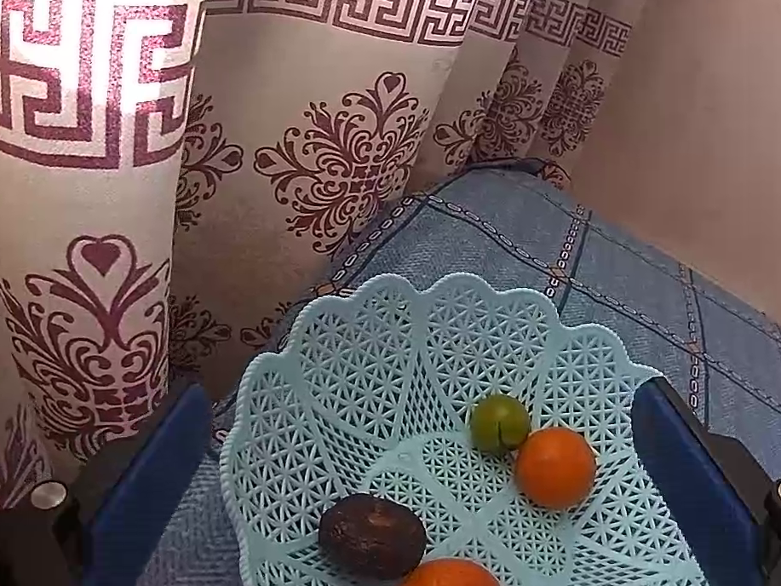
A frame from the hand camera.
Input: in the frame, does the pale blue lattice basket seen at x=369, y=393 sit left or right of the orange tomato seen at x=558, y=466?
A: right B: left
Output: B
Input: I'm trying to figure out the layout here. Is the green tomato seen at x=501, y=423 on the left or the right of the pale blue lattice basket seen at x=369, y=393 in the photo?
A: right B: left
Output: A
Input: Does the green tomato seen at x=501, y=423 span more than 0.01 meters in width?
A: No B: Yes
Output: B
